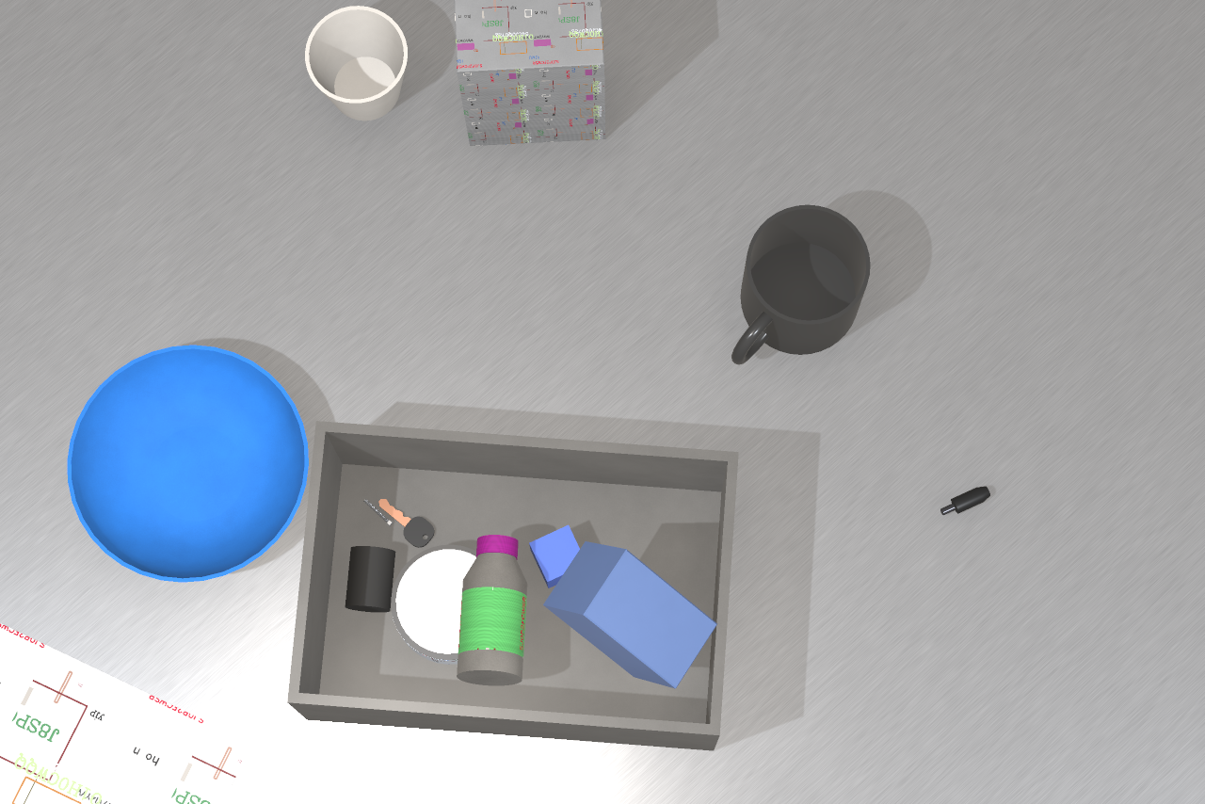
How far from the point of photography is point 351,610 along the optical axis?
195.8cm

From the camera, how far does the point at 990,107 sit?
204.3 cm

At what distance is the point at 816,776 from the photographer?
6.339 ft

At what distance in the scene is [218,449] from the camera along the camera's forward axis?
1.984m

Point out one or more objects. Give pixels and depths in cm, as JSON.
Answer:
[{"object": "cylinder", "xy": [370, 579], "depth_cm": 192.9}, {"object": "bottle", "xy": [492, 615], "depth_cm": 187.1}]

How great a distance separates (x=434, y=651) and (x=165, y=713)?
0.208 metres

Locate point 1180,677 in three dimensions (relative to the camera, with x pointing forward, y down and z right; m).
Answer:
(1.946, 0.203, 0.427)

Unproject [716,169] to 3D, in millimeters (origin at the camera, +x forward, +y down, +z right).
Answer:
(2034, -179, 88)

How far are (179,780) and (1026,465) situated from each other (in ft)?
2.202

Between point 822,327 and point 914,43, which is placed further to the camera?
point 914,43

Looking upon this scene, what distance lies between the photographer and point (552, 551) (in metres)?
1.934

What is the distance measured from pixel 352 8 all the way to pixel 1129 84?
1.975 feet

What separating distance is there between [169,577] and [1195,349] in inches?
30.95

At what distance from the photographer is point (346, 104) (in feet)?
6.479

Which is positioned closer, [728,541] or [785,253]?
[728,541]

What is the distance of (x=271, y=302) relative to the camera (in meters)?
2.013

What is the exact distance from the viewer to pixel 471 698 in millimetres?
1943
